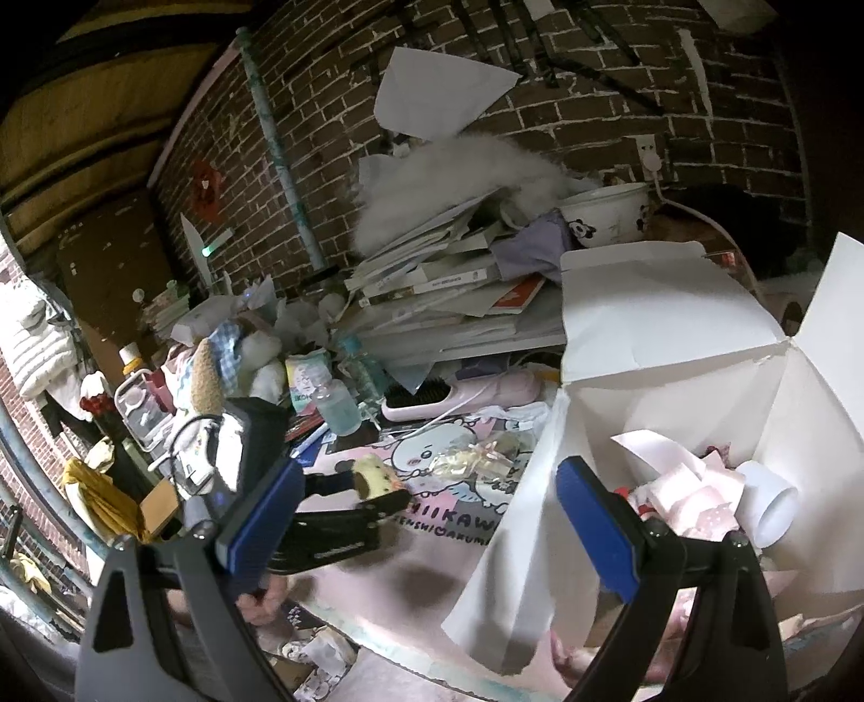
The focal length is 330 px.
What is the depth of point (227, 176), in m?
0.870
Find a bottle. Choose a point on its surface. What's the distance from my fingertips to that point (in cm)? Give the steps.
Where the fingertips would meet: at (434, 456), depth ≈ 12.9 cm
Bottle: at (331, 396), depth ≈ 41.2 cm
Ahead = object depth - fingertip depth = 41.2 - 12.9 = 28.3 cm
Right of the fingertips ≈ -13.1 cm
Down from the fingertips ≈ 0.3 cm
Total distance = sqrt(ahead^2 + right^2 + down^2) = sqrt(28.3^2 + (-13.1)^2 + 0.3^2) = 31.2 cm
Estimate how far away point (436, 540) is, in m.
0.263
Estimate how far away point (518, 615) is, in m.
0.088
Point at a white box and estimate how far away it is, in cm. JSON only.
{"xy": [673, 352], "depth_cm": 14.2}
